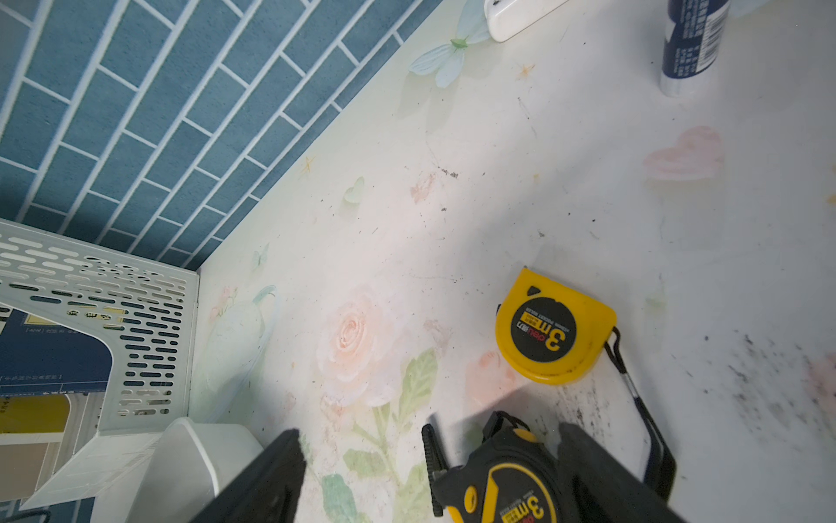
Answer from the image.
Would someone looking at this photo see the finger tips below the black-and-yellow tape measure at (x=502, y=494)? No.
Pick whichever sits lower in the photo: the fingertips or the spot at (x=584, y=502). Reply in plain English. The spot at (x=584, y=502) is lower in the photo.
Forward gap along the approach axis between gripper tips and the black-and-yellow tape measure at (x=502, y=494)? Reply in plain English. Roughly 0.023 meters ahead of the tips.
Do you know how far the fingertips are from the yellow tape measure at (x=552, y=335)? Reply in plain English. 0.100 meters in a straight line.
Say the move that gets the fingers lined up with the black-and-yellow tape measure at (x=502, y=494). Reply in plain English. Translate 0.039 meters right and 0.072 meters down.
